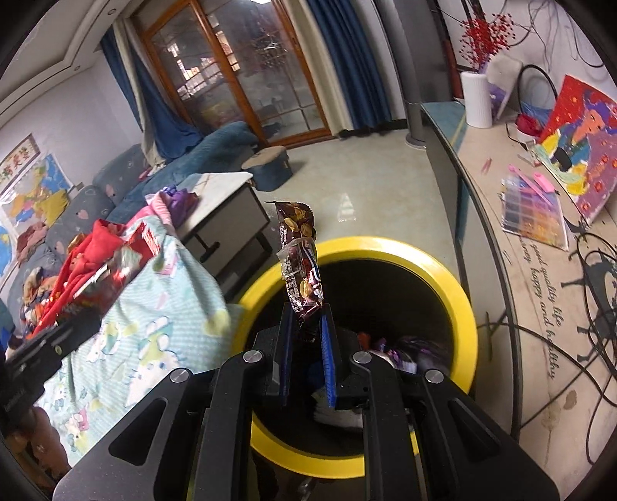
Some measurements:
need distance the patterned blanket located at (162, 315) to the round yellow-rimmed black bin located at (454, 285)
323 millimeters

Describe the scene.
A black gripper holds a dark, shiny wrapper over a round bin in a cluttered living room. A cabinet with cables and a colourful painting stands on the right, and a blue sofa and a cloth-covered surface are on the left. Glass doors with blue curtains are at the back.

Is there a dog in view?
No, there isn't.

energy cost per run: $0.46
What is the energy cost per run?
The energy cost per run is $0.46.

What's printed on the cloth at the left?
The pale blue cloth has cartoon animal figures on it.

